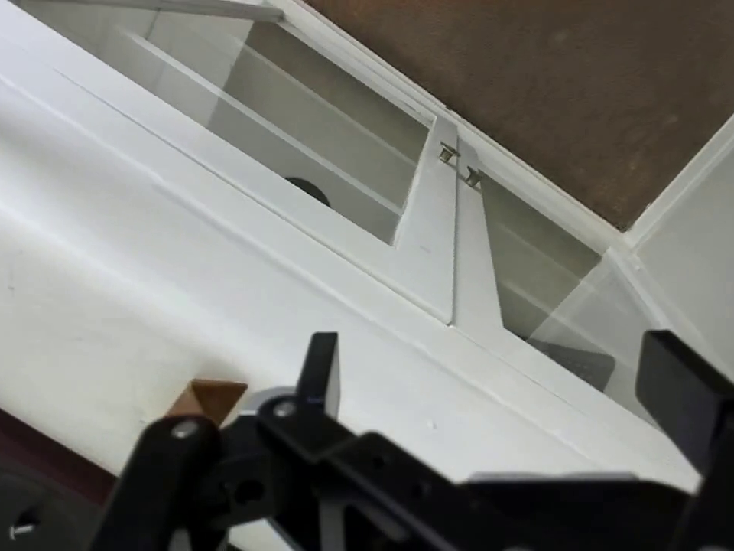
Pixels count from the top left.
Could you estimate how far point (302, 170) is from the camera? [meters] Answer: 0.611 metres
Would you say point (44, 273) sits under 0.1 metres away from the camera? (yes/no) Answer: no
I'm trying to figure out if point (274, 262) or point (579, 423) is closer to the camera. Which? Answer: point (274, 262)
please estimate depth for point (376, 83)
[meters] Answer: 1.267 metres
Tell me how far into the scene point (455, 118) sits, measured from the camera. [meters] Answer: 1.353 metres
Based on this photo, what's the distance between point (579, 423) and point (455, 118)? [meters] Answer: 1.094 metres
Estimate how far from the lens point (524, 179) is. [meters] Answer: 1.330 metres
